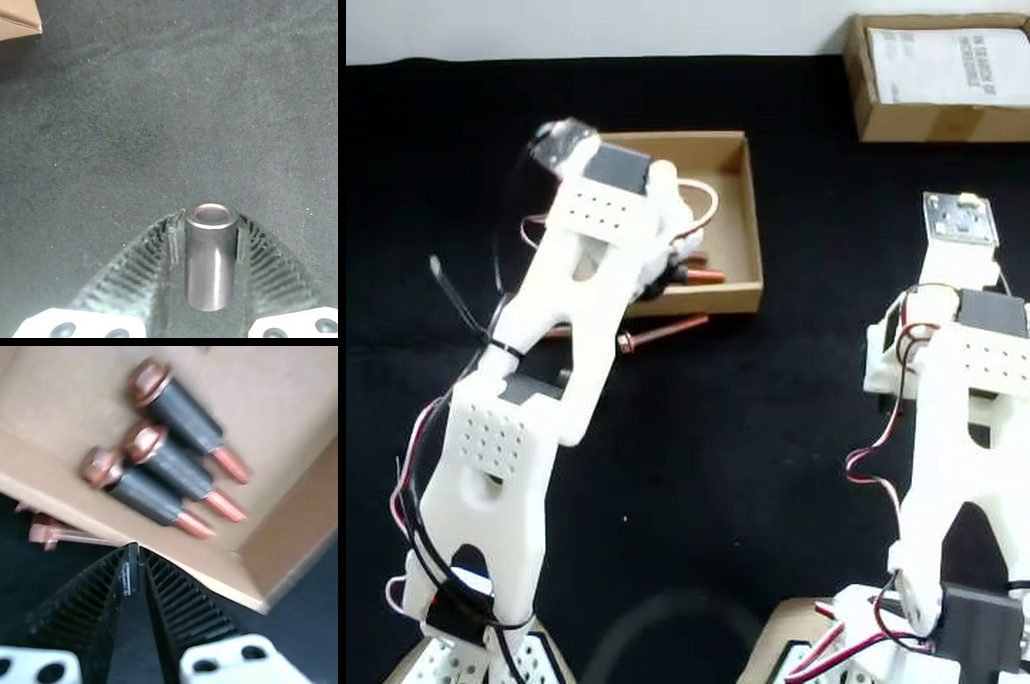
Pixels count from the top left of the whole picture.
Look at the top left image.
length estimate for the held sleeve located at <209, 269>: 4.1 centimetres
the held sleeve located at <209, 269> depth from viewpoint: 12.1 centimetres
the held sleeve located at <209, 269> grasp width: 1.9 centimetres
